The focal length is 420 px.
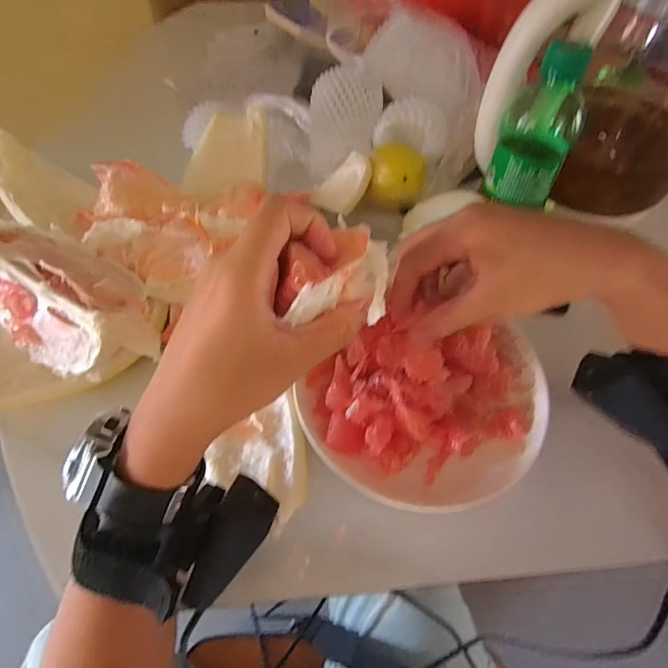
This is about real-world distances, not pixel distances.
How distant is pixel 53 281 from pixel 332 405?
210 millimetres

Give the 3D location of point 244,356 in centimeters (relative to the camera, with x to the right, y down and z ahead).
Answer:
(-3.9, 1.0, 18.4)

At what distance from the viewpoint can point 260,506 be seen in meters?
0.221

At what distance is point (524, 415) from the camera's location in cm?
29.2

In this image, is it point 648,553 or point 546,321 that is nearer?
point 648,553

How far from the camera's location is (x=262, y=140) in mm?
410

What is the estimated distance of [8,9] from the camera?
91.2cm

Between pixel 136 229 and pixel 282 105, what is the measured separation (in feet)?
0.550

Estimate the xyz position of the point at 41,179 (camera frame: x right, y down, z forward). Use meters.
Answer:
(-0.268, -0.141, 0.381)

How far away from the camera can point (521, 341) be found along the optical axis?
12.58 inches

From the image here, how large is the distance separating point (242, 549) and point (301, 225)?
0.169 m

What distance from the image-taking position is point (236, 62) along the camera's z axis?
0.600 metres

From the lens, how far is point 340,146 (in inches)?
16.72

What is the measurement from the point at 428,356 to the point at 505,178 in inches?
7.27

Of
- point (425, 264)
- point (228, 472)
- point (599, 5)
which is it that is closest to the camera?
point (425, 264)

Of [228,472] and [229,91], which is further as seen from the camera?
[229,91]

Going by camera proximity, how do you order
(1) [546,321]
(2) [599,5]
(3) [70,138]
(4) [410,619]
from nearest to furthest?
(2) [599,5] → (1) [546,321] → (4) [410,619] → (3) [70,138]

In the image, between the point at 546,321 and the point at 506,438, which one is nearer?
the point at 506,438

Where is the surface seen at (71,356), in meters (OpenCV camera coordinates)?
(-0.178, 0.015, 0.283)

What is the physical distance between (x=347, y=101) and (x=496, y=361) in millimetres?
300

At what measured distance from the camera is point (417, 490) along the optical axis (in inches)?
10.91

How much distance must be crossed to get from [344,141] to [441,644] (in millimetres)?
527

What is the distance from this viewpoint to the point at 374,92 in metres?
0.437
